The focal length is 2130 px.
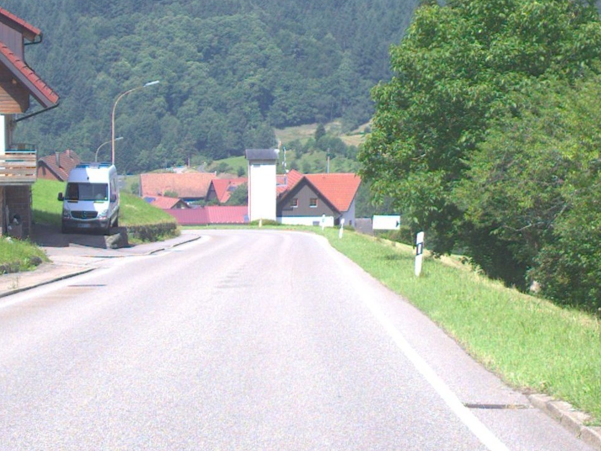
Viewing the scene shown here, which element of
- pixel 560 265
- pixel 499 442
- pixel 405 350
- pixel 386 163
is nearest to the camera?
pixel 499 442

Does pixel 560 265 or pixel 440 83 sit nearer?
pixel 560 265

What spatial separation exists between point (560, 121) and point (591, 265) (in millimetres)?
4616

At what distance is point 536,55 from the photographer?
56234 mm

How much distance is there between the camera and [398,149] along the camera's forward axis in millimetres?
57535

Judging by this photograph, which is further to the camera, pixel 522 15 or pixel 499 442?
pixel 522 15

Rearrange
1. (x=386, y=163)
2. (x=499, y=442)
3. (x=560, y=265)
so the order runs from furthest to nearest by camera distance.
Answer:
(x=386, y=163) > (x=560, y=265) > (x=499, y=442)

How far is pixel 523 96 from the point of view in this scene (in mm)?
55140

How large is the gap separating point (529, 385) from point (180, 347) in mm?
5847

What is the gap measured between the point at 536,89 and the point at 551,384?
37.6 m

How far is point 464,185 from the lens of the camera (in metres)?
62.7

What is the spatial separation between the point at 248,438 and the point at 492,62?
43.0m

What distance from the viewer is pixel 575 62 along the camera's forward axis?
189ft

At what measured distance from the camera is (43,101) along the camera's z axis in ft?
253

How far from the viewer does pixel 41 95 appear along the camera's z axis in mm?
77005

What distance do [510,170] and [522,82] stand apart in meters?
5.18

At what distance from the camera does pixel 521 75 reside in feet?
181

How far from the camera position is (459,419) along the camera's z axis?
627 inches

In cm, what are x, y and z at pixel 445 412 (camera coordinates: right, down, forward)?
(113, 144, 1654)

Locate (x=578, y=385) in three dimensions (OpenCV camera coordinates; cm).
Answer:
(222, 127, 1709)

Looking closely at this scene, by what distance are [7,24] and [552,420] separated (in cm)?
6182

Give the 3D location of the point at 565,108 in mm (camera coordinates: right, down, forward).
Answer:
(6109, -2679, 49307)
